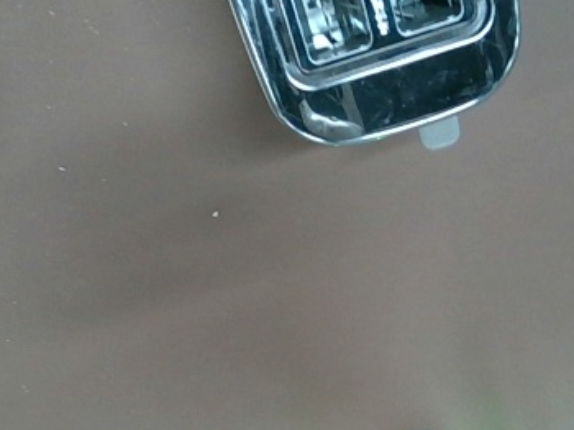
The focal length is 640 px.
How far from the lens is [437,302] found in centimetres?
61.4

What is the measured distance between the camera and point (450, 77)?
1.195ft

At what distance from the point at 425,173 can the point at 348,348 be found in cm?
19.0

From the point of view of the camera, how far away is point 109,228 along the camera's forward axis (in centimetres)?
58.3

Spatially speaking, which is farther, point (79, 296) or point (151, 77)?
point (79, 296)

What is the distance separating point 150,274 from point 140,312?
43mm

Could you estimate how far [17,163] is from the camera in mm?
560

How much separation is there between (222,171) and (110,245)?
0.129m

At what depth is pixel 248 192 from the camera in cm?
57.3

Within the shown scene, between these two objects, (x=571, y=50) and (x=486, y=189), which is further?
(x=486, y=189)

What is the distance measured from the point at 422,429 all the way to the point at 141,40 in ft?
1.553

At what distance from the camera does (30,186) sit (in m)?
0.568

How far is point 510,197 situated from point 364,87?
27.1cm

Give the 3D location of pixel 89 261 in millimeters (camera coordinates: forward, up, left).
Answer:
(594, -44, 187)

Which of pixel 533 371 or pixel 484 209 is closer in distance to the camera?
pixel 484 209

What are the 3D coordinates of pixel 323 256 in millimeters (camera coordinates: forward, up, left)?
(596, -39, -34)

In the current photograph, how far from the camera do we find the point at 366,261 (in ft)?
1.962

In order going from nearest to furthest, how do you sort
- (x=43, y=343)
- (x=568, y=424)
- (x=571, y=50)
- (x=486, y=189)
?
1. (x=571, y=50)
2. (x=486, y=189)
3. (x=43, y=343)
4. (x=568, y=424)

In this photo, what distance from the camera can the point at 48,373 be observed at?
0.636 metres

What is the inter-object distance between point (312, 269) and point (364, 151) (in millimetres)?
122

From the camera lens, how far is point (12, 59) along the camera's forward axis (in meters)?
0.529

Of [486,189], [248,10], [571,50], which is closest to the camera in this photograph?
[248,10]

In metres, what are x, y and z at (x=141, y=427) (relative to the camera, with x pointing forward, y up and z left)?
(0.661, -0.223, 0.153)
